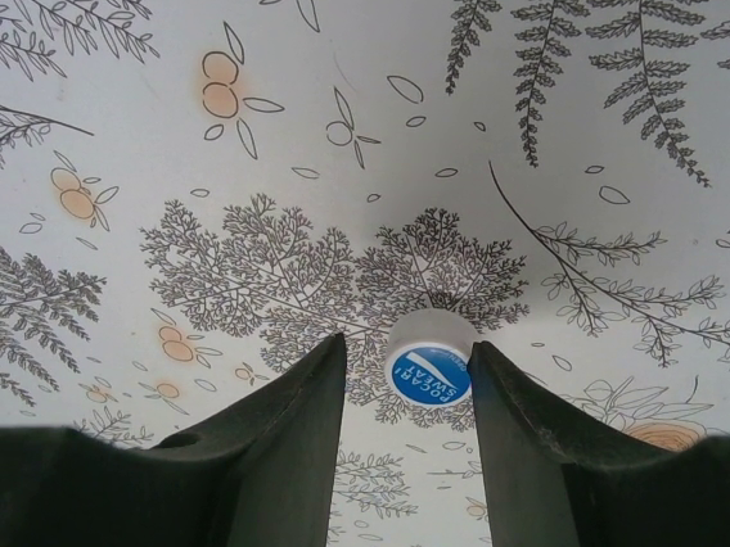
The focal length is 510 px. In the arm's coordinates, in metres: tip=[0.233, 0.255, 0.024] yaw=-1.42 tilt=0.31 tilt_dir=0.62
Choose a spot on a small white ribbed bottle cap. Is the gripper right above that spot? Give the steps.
Small white ribbed bottle cap: at (432, 340)
Where the gripper would land: (407, 349)
Gap right in the image: about 0.008 m
Gap up in the image: about 0.005 m
Image right, in the arm's axes = (cos(yaw), sin(yaw)) = (cos(-1.42), sin(-1.42)) = (0.150, -0.989)
Image up, in the arm's axes = (-sin(yaw), cos(yaw)) = (0.989, 0.150)
Move = gap right * image right + gap up * image up = 0.008 * (0.150, -0.989) + 0.005 * (0.989, 0.150) = (0.006, -0.007) m
Target = tip + move = (0.233, 0.255) + (0.006, -0.007) = (0.239, 0.248) m
Distance to move = sqrt(0.006^2 + (-0.007)^2) = 0.009 m
Lined up (within 0.02 m)? 0.009 < 0.02, so yes
